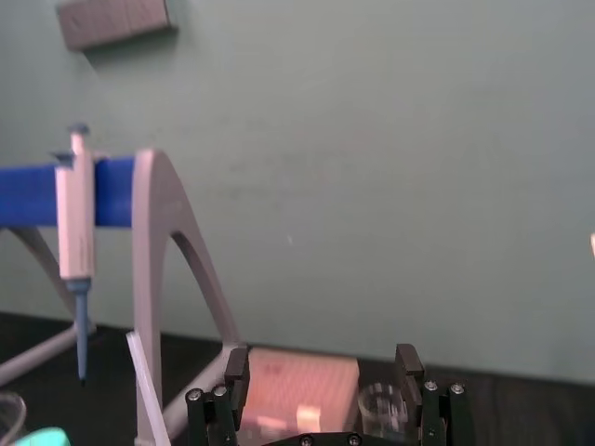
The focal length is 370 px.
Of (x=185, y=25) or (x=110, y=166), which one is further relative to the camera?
(x=185, y=25)

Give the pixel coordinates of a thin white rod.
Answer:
(148, 381)

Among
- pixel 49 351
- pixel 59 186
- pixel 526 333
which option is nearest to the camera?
pixel 59 186

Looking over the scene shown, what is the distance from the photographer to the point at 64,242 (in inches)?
13.12

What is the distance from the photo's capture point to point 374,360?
0.429 m

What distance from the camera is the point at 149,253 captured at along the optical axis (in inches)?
12.73

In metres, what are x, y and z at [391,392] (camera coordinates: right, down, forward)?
(0.079, 0.143, 0.317)

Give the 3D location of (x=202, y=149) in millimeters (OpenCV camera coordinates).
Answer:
(-202, -163, 746)

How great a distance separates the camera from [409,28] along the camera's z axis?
0.563 metres

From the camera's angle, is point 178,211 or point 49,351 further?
point 49,351

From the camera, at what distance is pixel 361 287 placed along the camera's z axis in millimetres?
712

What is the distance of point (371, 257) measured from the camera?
0.688 meters

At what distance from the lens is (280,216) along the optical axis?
73.0 centimetres

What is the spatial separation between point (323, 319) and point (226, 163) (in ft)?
1.236

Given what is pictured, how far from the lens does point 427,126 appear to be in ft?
1.946

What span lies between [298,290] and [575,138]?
1.754ft

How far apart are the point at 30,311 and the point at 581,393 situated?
1.345 m

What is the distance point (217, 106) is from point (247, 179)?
15.2cm
